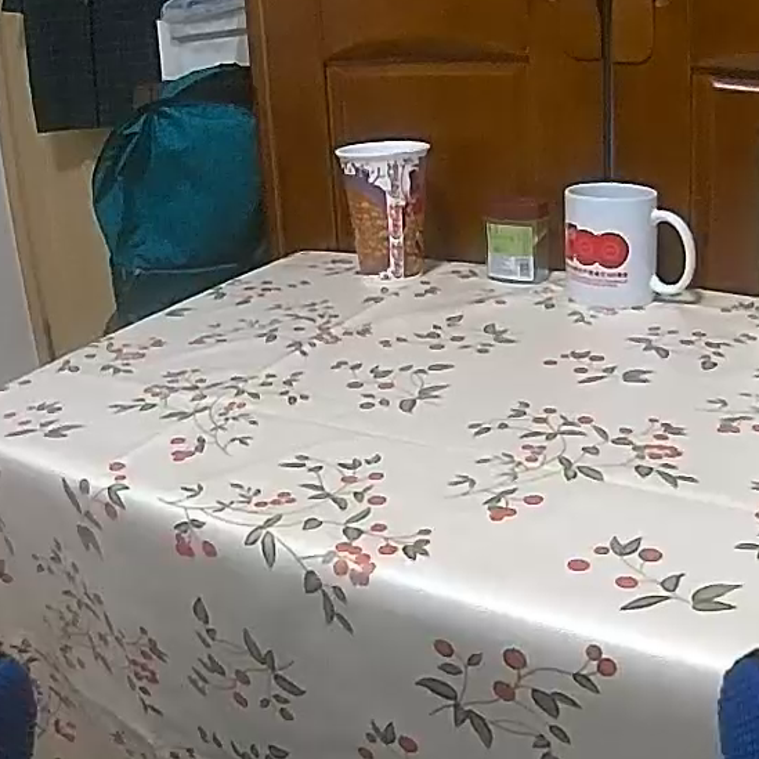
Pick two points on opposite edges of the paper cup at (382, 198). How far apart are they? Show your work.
True size ≈ 13.0 cm
Opposite edges: (382, 140), (382, 275)
Size in pixels = 275 - 140 = 135 px
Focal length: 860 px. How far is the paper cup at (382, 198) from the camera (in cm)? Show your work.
Distance = focal length × true size / size in pixels = 860 × 13.0 / 135 = 82.8 cm
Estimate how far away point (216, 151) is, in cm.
97.7
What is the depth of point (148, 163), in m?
0.979
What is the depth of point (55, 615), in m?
0.601
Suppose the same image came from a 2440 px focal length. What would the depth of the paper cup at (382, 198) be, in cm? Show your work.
Distance = focal length × true size / size in pixels = 2440 × 13.0 / 135 = 235.0 cm
